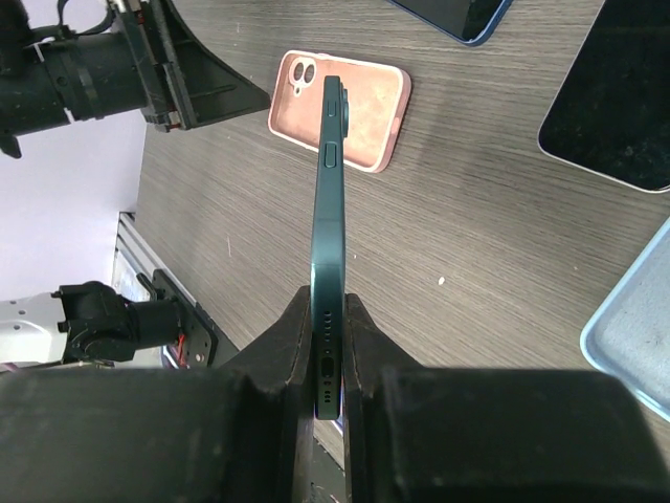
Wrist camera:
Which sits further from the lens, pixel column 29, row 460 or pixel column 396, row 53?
pixel column 396, row 53

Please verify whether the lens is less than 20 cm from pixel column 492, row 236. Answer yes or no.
No.

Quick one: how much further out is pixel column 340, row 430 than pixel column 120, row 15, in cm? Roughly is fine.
7

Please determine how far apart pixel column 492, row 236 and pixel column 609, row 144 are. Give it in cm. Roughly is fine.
8

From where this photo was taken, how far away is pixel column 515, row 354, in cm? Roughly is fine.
24

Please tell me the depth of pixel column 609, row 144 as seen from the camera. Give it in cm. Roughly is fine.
20

